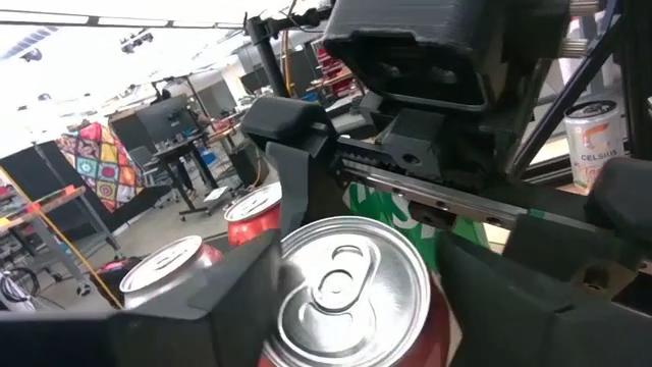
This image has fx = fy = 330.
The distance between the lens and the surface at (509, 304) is 0.07 metres.
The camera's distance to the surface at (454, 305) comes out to 0.09 metres.
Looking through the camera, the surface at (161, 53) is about 4.52 metres away.
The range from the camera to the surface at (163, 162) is 3.91 metres.
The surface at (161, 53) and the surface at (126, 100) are 0.80 metres apart.
